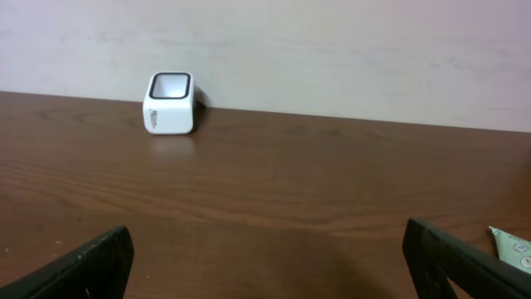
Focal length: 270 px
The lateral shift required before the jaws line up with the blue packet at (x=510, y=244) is 28.2 cm right.
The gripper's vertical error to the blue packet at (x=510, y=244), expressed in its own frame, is 15.6 cm down.
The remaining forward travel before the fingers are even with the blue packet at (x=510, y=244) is 16.3 cm.
